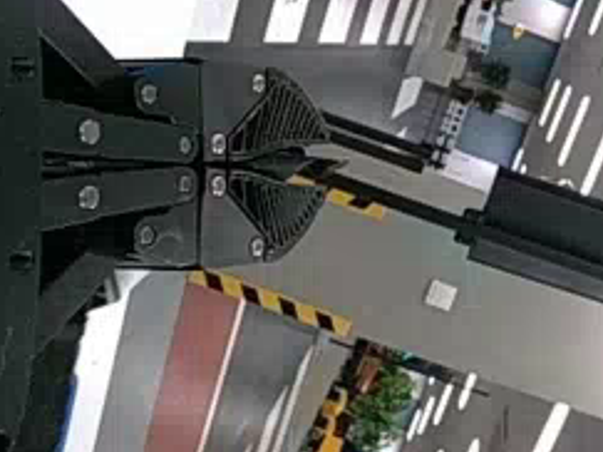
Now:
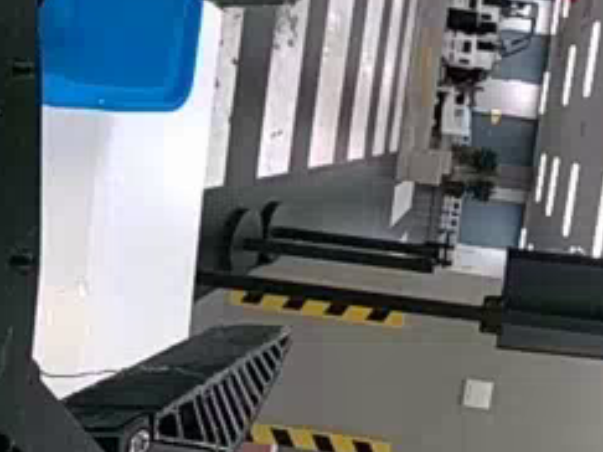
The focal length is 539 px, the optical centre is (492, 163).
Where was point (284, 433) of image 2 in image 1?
[253, 291]
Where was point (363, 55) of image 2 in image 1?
out of view
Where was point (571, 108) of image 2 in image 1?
[597, 39]
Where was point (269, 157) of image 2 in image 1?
[279, 23]
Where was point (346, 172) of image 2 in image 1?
[356, 55]
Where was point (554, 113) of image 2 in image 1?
[578, 40]
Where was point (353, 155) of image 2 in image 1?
[366, 39]
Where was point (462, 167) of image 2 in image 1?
[474, 75]
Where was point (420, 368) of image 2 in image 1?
[391, 261]
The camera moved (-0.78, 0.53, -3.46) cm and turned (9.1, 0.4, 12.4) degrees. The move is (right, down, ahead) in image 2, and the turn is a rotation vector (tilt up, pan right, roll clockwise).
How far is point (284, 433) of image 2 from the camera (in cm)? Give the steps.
In image 1: (253, 291)
Lens distortion: small
Without the rotation = (253, 291) rotated by (-9.1, -0.4, -12.4) degrees = (279, 439)
Shift in y = 439 - 433 = 6 px, too small to triangulate
Depth by eye ≈ 228.8 cm
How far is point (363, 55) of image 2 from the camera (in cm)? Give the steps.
In image 1: out of view, so can't triangulate
Depth by eye ≈ 398.8 cm
